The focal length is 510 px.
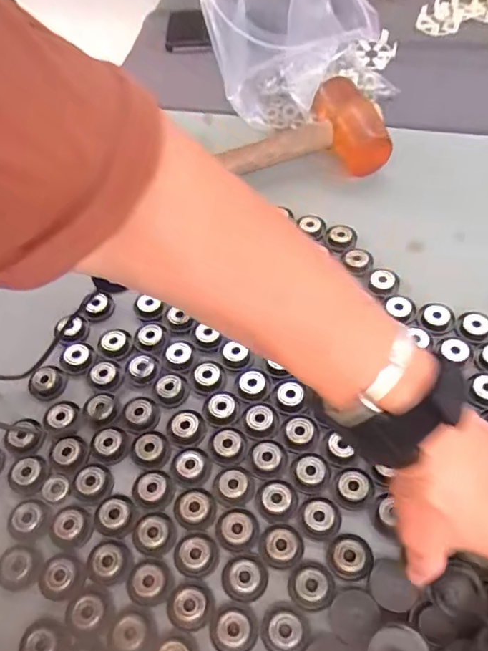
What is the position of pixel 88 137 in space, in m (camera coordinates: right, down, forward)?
(-0.058, -0.069, 0.199)

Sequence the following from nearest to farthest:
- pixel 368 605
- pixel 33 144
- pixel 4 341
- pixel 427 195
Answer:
pixel 33 144 → pixel 368 605 → pixel 4 341 → pixel 427 195

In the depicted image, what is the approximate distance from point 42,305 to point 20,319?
2.7cm

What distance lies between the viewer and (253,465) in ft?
1.302

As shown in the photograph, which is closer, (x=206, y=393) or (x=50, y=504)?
(x=50, y=504)

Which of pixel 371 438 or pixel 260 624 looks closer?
pixel 371 438

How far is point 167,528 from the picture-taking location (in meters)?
0.373

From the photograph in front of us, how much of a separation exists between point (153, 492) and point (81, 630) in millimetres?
104

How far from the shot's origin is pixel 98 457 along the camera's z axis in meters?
0.408

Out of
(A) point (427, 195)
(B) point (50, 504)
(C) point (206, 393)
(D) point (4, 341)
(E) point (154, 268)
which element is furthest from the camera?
(A) point (427, 195)

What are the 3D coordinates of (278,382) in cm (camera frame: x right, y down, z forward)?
(3.0, 5.1, 43.9)

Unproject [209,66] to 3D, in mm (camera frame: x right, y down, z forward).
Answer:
(-52, -378, 799)

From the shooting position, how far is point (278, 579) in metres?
0.349

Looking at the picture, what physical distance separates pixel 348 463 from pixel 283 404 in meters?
0.072

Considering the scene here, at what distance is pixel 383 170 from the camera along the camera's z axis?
58.4 cm

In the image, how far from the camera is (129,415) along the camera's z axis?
1.405 ft

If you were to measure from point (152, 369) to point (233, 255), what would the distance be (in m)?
0.256

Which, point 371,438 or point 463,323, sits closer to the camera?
point 371,438

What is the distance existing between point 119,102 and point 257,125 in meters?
0.481

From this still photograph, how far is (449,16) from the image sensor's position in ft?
2.470

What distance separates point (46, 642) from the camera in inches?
12.93

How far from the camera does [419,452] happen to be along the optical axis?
24.3 centimetres

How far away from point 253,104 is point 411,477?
0.516 m
